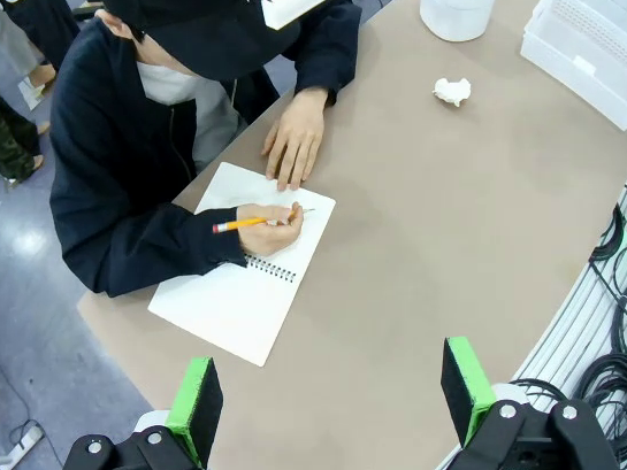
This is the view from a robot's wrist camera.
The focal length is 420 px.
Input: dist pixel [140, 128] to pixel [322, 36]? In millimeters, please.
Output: approximately 350 millimeters
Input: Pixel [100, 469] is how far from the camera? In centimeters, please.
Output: approximately 8 centimeters
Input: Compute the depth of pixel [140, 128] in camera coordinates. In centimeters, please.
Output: approximately 64 centimeters
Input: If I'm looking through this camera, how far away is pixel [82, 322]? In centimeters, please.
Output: approximately 151 centimeters
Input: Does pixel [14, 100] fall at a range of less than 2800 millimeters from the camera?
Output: yep
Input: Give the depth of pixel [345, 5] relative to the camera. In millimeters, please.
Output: approximately 691 millimeters
